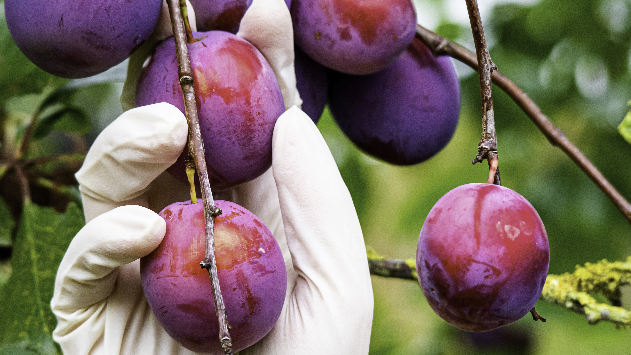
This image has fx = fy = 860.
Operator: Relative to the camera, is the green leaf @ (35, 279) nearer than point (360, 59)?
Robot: nope
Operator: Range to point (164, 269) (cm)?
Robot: 22.1 centimetres
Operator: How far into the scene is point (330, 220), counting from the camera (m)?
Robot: 0.267 metres
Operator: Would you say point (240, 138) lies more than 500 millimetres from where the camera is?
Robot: nope
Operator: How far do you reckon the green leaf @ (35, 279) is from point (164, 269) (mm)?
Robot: 104 millimetres
